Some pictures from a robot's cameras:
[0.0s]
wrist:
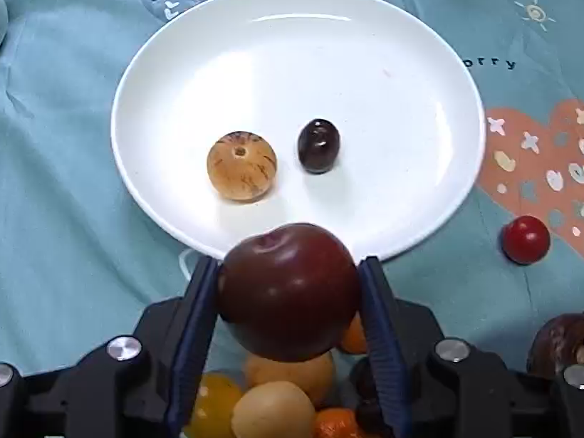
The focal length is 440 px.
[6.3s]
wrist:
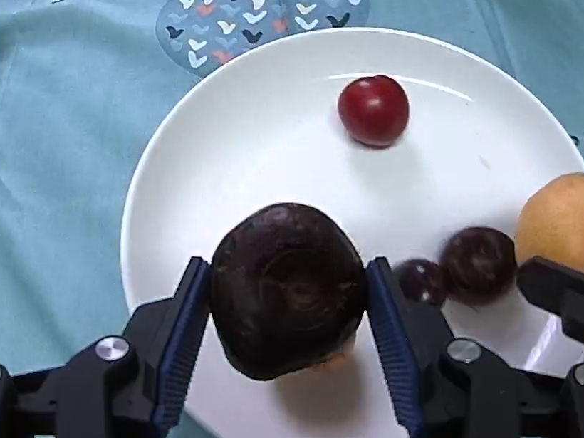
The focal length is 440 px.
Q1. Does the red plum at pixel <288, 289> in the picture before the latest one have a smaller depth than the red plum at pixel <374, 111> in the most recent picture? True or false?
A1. True.

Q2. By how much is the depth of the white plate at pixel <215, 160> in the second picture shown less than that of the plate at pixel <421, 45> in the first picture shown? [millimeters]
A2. 86 millimeters.

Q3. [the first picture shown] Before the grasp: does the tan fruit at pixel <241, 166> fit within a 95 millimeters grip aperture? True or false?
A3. True.

